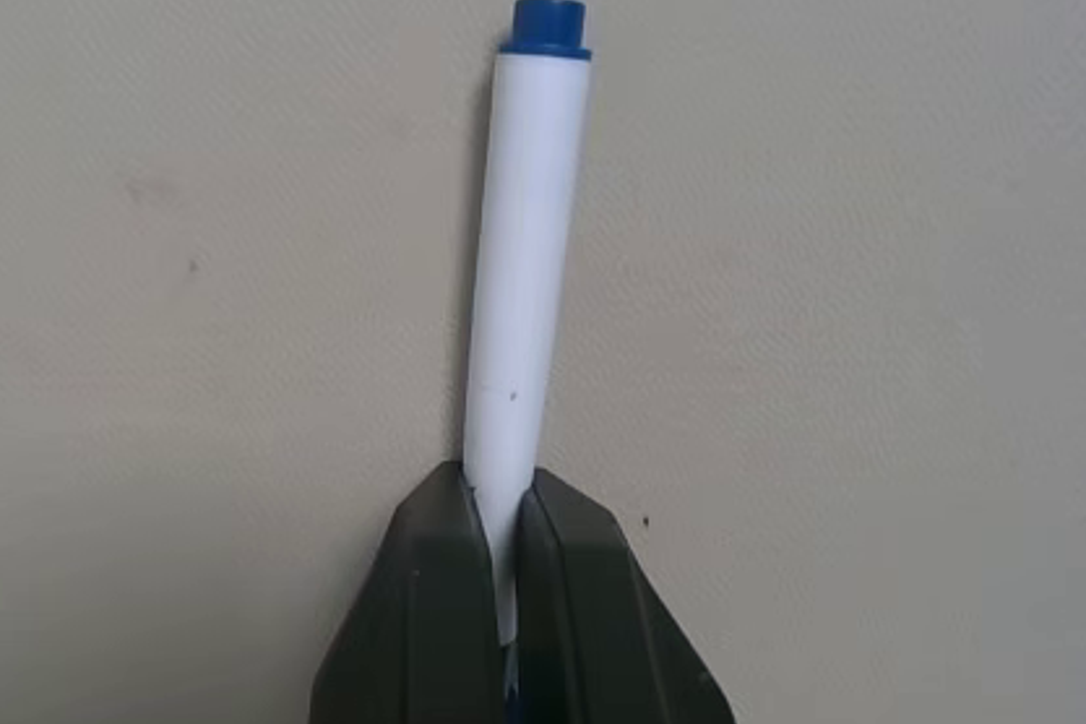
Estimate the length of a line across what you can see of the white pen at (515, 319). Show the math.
Real size ≈ 1.1 cm
Endpoints: (469, 315), (555, 323)
Size in pixels = √((555 - 469)² + (323 - 315)²) = 86 px
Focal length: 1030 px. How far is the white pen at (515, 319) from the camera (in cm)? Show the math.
Distance = focal length · real size / size in pixels = 1030 · 1.1 / 86 = 13.2 cm
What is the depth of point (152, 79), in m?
0.121
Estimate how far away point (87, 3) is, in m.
0.118
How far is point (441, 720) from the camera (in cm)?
8.4
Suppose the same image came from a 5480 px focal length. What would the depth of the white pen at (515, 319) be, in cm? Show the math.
Distance = focal length · real size / size in pixels = 5480 · 1.1 / 86 = 70.1 cm
